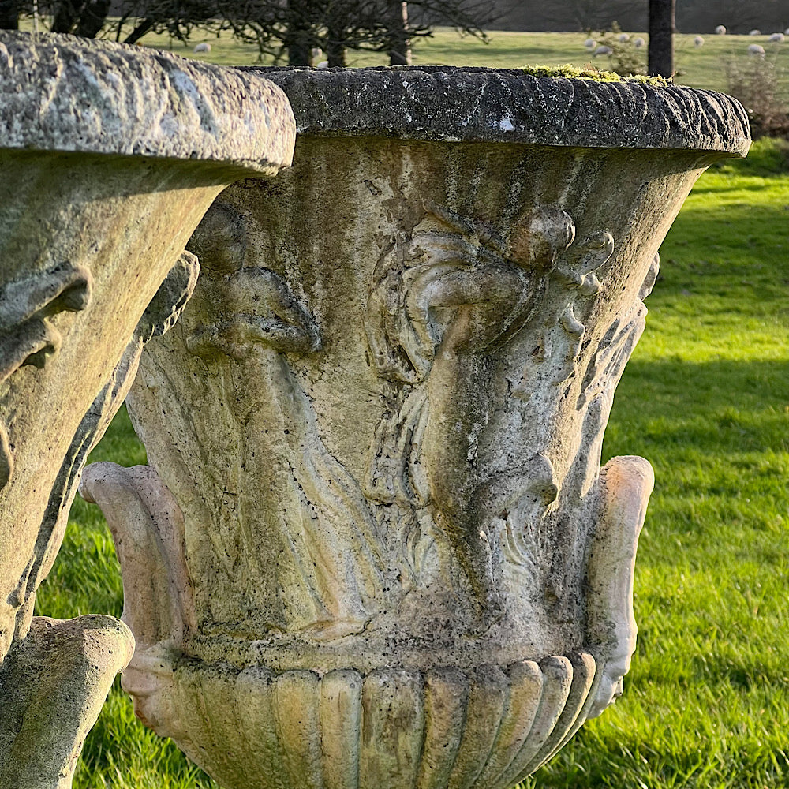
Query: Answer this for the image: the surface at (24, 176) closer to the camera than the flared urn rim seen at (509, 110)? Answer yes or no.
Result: yes
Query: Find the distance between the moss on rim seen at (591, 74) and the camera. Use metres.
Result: ~1.71 metres
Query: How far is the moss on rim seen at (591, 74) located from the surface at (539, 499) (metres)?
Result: ~0.43 metres
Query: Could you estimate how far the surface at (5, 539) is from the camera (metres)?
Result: ~1.19 metres
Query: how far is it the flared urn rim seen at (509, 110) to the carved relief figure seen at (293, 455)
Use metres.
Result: ~0.40 metres
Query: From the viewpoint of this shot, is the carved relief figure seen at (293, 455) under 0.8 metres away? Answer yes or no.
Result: no
